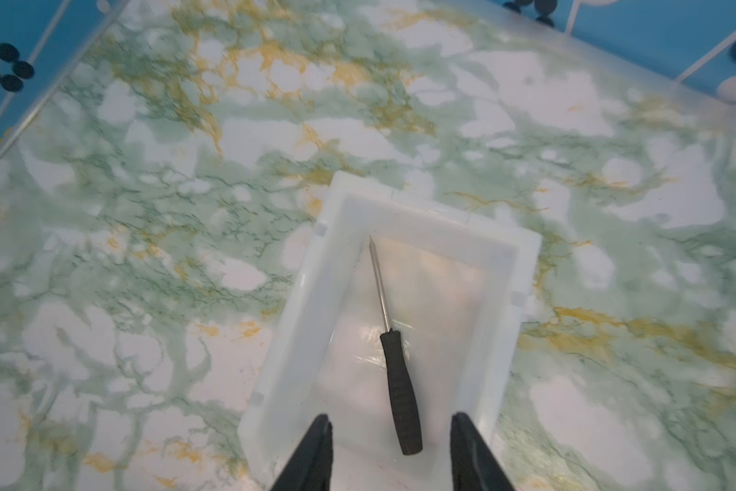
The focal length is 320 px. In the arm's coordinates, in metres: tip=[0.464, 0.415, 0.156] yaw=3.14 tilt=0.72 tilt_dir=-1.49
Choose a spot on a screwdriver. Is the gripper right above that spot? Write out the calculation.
Screwdriver: pixel (403, 402)
Where the gripper would land: (387, 375)
Offset right in the image ≈ 0.010 m
Offset up in the image ≈ -0.016 m
Image right, in the arm's axes = (cos(yaw), sin(yaw)) = (cos(3.14), sin(3.14)) = (-1.000, 0.002)
Image up, in the arm's axes = (-sin(yaw), cos(yaw)) = (-0.002, -1.000)
Move = offset right × image right + offset up × image up = 0.010 × (-1.000, 0.002) + (-0.016) × (-0.002, -1.000) = (-0.010, 0.016) m
Target = tip + move = (0.464, 0.415) + (-0.010, 0.016) = (0.454, 0.431) m
Distance to move = √((-0.010)² + 0.016²) = 0.019 m
Lined up (within 0.02 m)? 0.019 < 0.02, so yes
